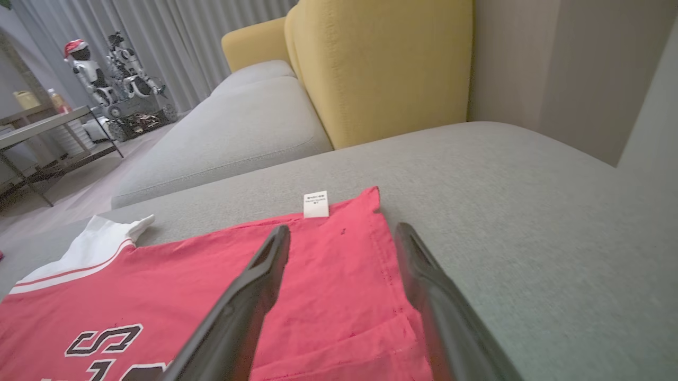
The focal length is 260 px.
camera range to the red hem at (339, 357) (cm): 16.1
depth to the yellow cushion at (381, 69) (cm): 49.8
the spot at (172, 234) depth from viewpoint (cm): 31.0
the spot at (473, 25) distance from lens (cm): 50.4
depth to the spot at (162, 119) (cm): 289.1
